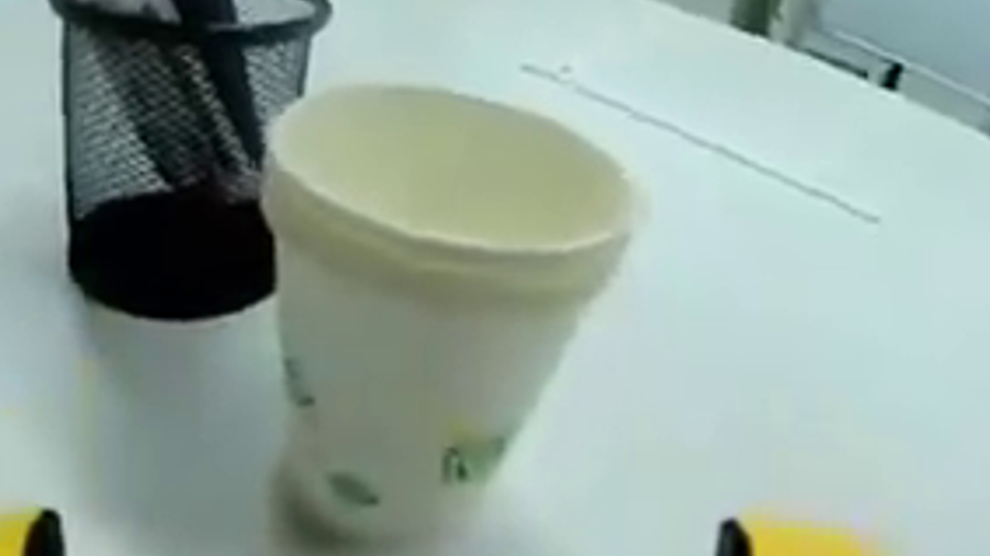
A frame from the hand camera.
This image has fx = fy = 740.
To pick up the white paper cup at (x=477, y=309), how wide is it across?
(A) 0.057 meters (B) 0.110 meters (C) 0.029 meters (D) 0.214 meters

A

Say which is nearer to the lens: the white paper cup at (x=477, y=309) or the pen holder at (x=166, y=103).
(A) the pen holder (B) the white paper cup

B

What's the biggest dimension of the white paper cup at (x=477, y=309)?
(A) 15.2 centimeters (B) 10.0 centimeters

B

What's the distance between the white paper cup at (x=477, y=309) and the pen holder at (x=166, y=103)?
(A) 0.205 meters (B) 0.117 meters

B

